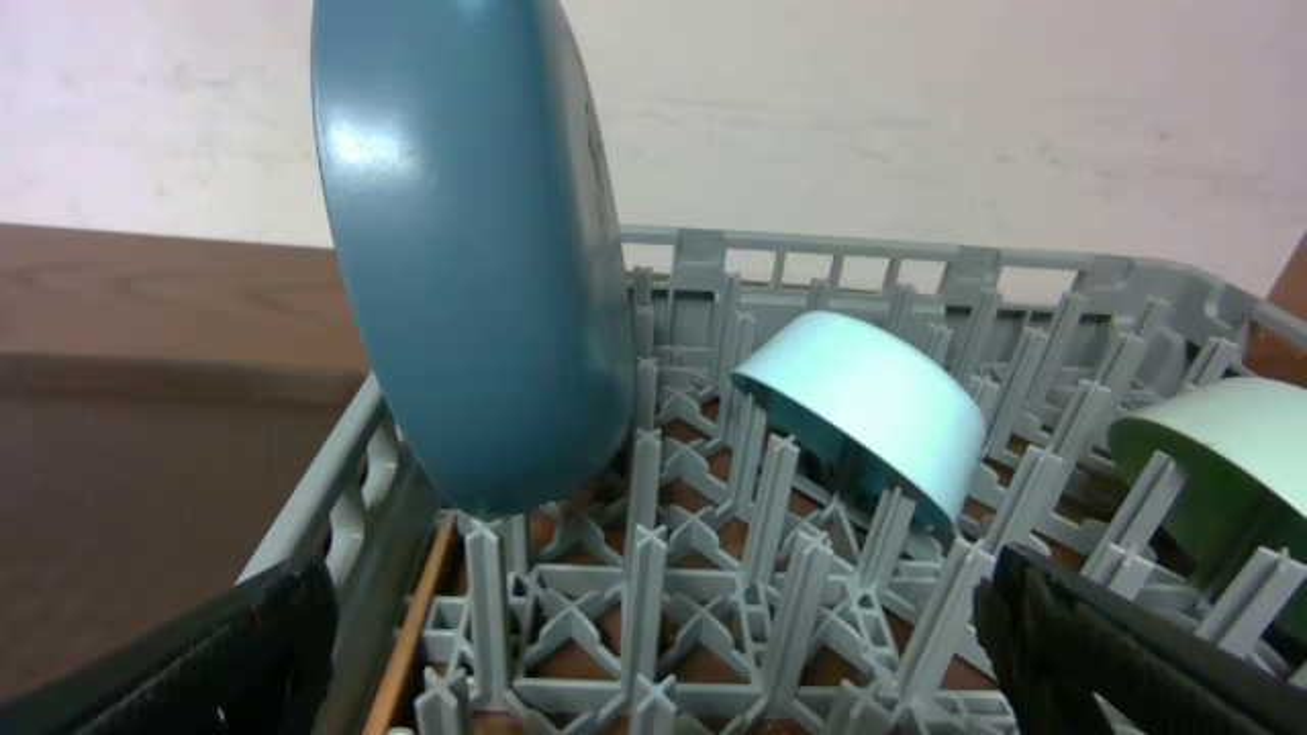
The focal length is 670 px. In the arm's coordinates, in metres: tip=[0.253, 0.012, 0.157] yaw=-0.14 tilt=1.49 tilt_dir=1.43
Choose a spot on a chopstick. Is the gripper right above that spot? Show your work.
Chopstick: pixel (419, 615)
Spot straight below the gripper: below the image
Offset right in the image ≈ -0.086 m
Offset up in the image ≈ 0.115 m
Image right, in the arm's axes = (cos(yaw), sin(yaw)) = (cos(-0.14), sin(-0.14)) = (0.990, -0.140)
Image up, in the arm's axes = (-sin(yaw), cos(yaw)) = (0.140, 0.990)
Move = offset right × image right + offset up × image up = -0.086 × (0.990, -0.140) + 0.115 × (0.140, 0.990) = (-0.069, 0.126) m
Goal = tip + move = (0.253, 0.012) + (-0.069, 0.126) = (0.184, 0.138) m
Distance to move = √((-0.069)² + 0.126²) = 0.144 m
Lined up (within 0.02 m)? 0.144 ≥ 0.02, so no
